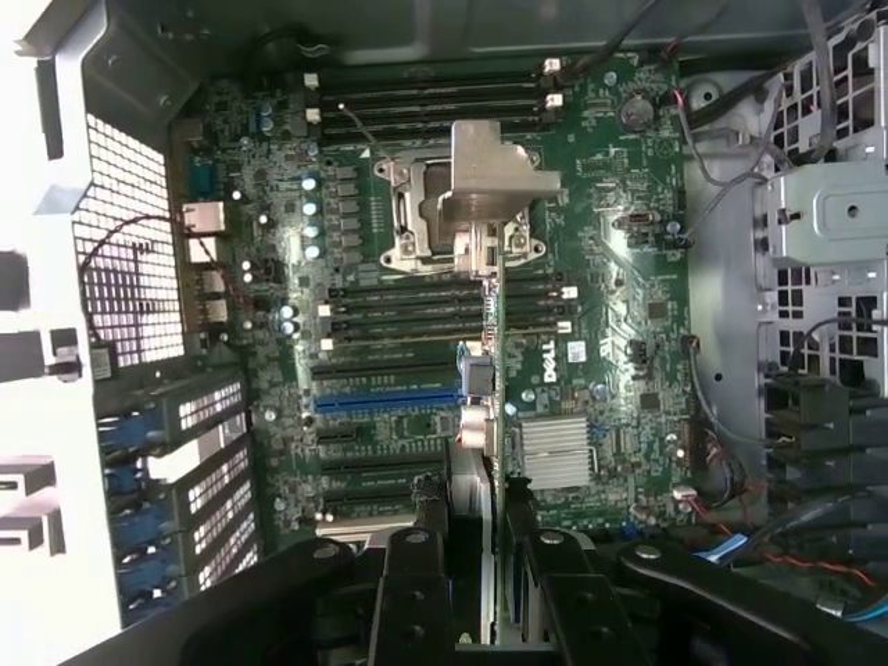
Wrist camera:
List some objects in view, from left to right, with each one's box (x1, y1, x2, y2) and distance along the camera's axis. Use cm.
- green motherboard: [187, 54, 690, 551]; 34.5 cm
- silver heatsink: [522, 416, 594, 490]; 34.9 cm

